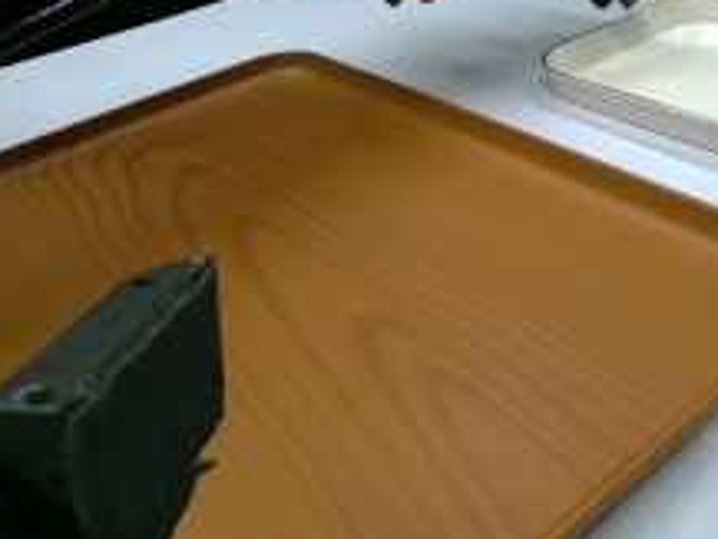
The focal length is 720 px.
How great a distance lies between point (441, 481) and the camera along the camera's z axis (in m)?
0.20

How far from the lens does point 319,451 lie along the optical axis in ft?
0.71

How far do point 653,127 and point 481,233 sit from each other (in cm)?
11.7

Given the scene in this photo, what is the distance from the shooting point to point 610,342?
8.97 inches

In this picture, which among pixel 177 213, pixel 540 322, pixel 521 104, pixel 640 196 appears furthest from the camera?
pixel 521 104

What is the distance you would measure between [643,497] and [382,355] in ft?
0.31

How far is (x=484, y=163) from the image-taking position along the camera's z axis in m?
0.33

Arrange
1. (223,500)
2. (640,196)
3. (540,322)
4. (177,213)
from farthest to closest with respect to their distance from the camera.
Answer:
(177,213)
(640,196)
(540,322)
(223,500)

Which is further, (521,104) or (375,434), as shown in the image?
(521,104)

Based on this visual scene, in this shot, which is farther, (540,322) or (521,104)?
(521,104)

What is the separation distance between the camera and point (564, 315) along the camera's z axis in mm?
242

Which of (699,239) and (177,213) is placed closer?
(699,239)

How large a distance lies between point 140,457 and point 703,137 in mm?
305

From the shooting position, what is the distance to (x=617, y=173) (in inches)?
11.29

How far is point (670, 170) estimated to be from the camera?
30.8 centimetres

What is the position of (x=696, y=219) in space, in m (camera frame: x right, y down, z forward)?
(0.127, -0.019, 0.259)

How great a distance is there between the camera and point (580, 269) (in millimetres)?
260

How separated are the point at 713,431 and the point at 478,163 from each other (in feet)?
0.57

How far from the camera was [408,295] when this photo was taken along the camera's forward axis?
0.27m

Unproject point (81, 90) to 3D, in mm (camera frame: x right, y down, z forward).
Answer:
(-199, -130, 535)

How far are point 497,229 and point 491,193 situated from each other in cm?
2.8

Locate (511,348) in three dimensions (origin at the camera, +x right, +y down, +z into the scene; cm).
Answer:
(5.1, 2.6, 23.5)

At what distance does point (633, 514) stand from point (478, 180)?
6.83 inches
